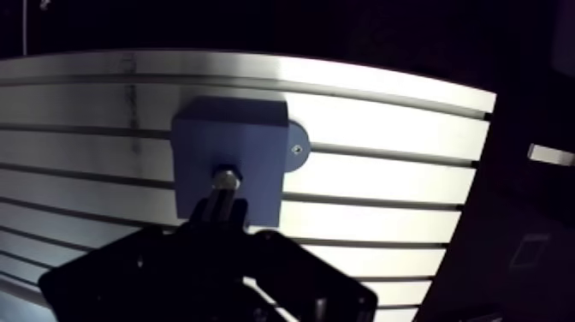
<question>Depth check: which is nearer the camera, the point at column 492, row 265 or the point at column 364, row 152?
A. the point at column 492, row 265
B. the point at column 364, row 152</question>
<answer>B.</answer>
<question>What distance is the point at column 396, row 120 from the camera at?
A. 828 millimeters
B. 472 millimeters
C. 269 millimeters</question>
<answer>C.</answer>
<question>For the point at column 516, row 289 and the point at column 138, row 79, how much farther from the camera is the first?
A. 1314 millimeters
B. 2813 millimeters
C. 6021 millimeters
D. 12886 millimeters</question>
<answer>A.</answer>
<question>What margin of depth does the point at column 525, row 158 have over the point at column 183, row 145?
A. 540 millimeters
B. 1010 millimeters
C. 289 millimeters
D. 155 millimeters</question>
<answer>B.</answer>
